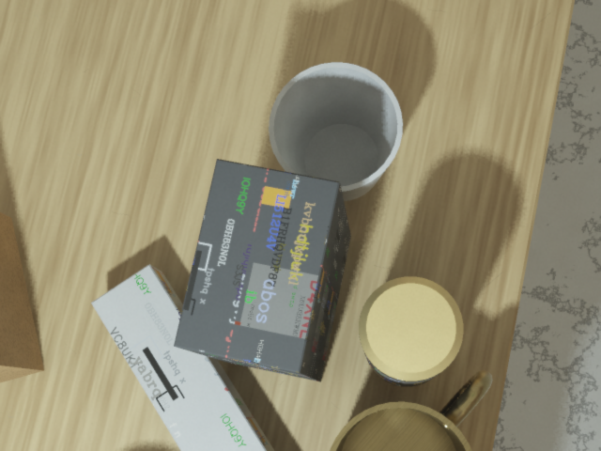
- From the camera's point of view, is the box at [267, 271] more than 78 centimetres away?
- no
- From the camera's point of view, is the can at [410, 331] more than 97 centimetres away?
- no
- From the camera's point of view, is the mug at [414, 424] more than 98 centimetres away?
- no
- From the camera's point of view, is the point at [584, 205] more than 200 centimetres away?
- no
